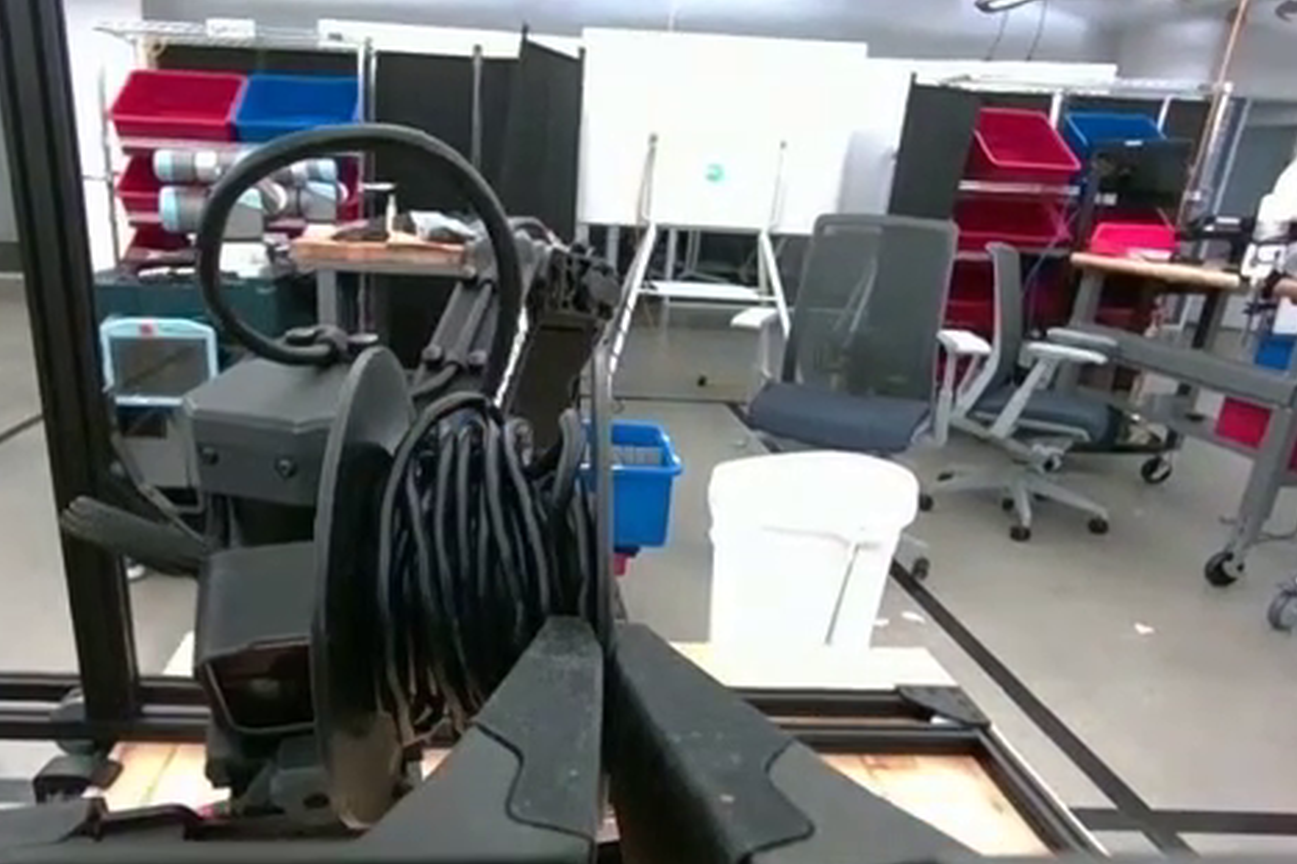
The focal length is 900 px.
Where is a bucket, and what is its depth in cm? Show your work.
Pixel: (812, 509)
Edges: (715, 558), (890, 558)
Size in pixels = 890 - 715 = 175 px
Real size ≈ 36.8 cm
Depth = focal length · real size / size in pixels = 900 · 36.8 / 175 = 189.3 cm
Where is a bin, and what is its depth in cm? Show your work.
Pixel: (295, 104)
Edges: (237, 108), (356, 108)
Size in pixels = 356 - 237 = 119 px
Real size ≈ 55.1 cm
Depth = focal length · real size / size in pixels = 900 · 55.1 / 119 = 416.7 cm
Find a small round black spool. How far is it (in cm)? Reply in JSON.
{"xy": [356, 732], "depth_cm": 11.7}
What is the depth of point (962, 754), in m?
0.760
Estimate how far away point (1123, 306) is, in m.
3.778
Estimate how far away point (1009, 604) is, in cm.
282.1
